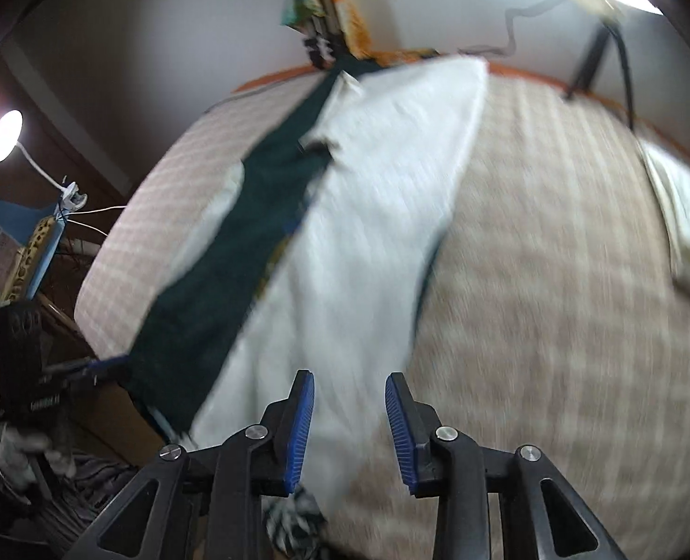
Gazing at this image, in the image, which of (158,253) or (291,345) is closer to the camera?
(291,345)

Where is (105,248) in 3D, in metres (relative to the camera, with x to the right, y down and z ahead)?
(-0.411, -0.065, 0.372)

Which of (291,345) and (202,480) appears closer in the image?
(202,480)

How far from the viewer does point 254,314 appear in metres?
0.213

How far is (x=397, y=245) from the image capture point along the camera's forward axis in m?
0.216

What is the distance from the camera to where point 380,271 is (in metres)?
0.208

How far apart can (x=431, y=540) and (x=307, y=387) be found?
0.464 ft

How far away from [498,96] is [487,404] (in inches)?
13.76

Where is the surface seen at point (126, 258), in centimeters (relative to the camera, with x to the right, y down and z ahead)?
(-31.3, -3.7, 33.0)

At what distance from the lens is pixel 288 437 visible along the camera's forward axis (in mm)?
74

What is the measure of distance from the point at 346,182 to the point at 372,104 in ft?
0.456

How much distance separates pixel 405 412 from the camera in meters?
0.086

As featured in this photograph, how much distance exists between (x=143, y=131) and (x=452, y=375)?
1.240m

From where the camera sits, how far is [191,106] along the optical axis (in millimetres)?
667

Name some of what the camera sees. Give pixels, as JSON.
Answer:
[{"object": "desk lamp", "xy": [7, 136]}]

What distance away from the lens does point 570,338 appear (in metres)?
0.157

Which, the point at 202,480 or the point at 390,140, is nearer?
the point at 202,480

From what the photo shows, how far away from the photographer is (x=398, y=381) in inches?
4.18
